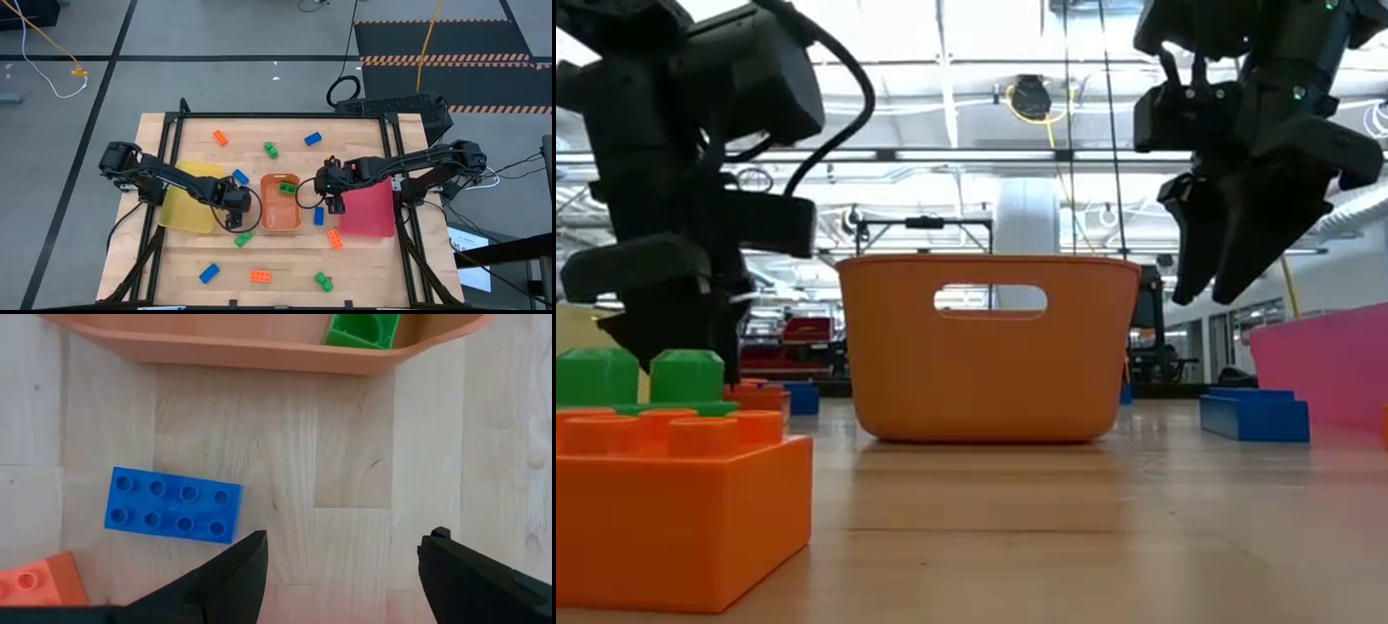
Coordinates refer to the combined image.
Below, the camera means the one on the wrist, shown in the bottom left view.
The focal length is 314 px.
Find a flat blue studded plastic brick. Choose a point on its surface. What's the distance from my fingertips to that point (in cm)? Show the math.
Where the fingertips would meet: at (339, 541), depth ≈ 10.9 cm
Flat blue studded plastic brick: at (173, 505), depth ≈ 15.5 cm
Ahead = object depth − fingertip depth = 15.5 − 10.9 = 4.6 cm
Right of the fingertips ≈ -7.8 cm
Down from the fingertips ≈ -1.0 cm
Straight-line distance = √(ahead² + right² + down²) = √(4.6² + (-7.8)² + (-1.0)²) = 9.1 cm
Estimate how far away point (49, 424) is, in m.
0.167
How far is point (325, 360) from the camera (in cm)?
15.1
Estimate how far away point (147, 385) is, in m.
0.174
